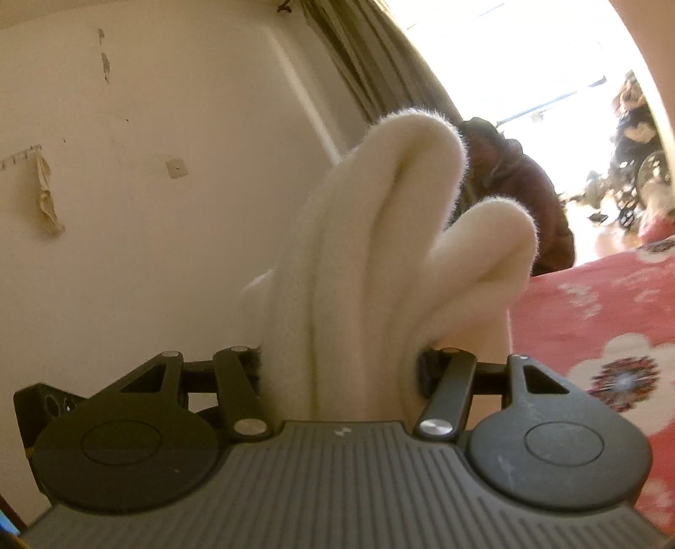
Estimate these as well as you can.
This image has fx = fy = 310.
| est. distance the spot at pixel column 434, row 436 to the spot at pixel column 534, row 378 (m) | 0.043 |
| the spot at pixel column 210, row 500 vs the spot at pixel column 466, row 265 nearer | spot at pixel column 210, row 500 |
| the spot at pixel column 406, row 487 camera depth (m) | 0.044 |
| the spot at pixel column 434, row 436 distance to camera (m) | 0.056 |
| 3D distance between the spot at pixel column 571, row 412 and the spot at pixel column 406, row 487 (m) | 0.043 |
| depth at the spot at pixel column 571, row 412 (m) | 0.054 |
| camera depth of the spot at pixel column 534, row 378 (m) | 0.077 |
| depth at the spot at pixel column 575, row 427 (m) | 0.050 |
